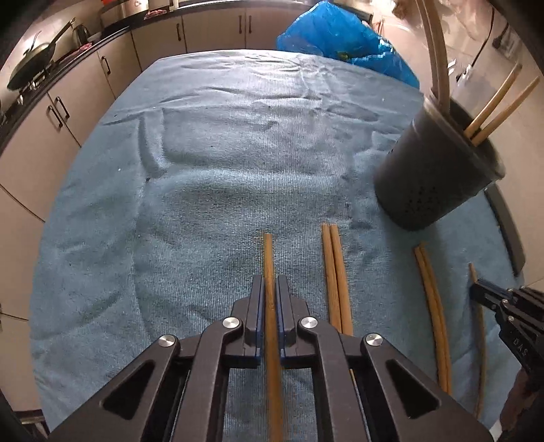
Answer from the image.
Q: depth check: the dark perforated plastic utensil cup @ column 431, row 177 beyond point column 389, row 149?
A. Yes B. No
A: B
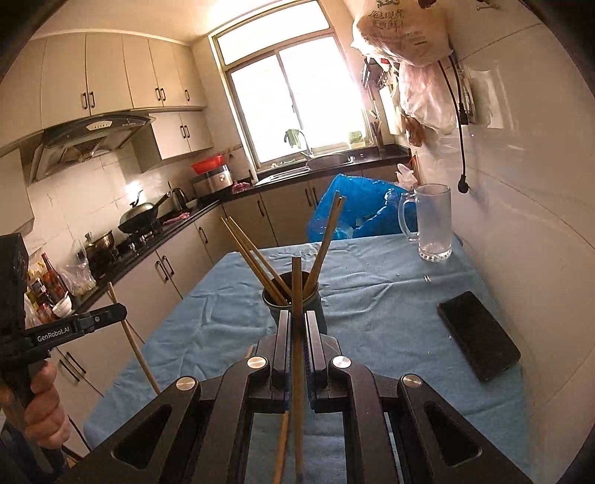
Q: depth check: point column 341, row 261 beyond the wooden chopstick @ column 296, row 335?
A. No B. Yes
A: B
